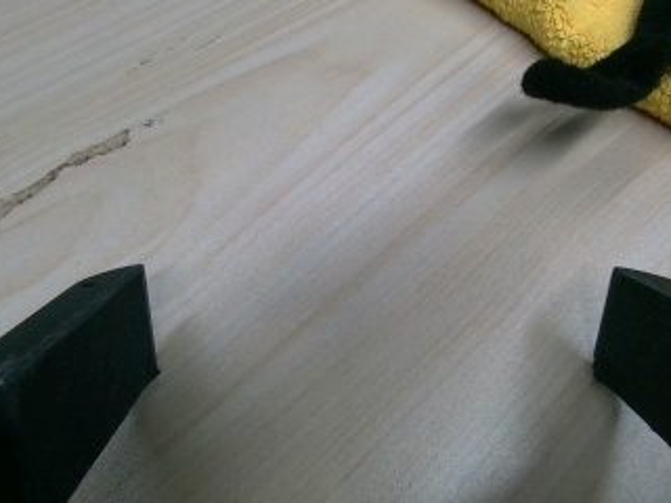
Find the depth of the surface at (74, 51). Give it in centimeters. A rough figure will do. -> 14
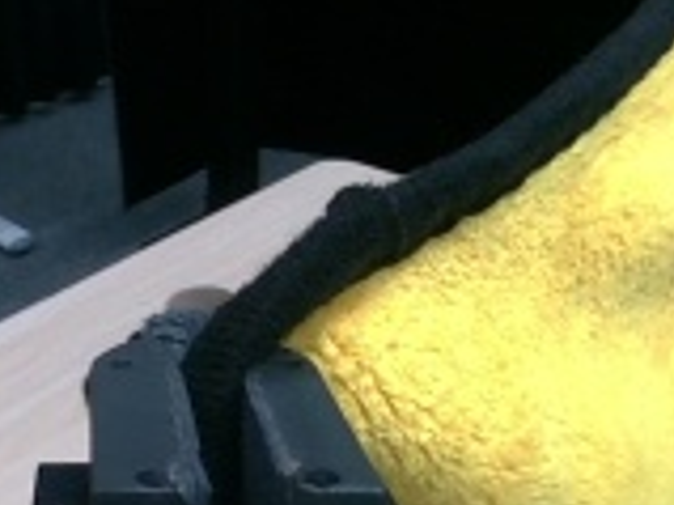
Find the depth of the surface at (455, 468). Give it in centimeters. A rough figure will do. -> 11
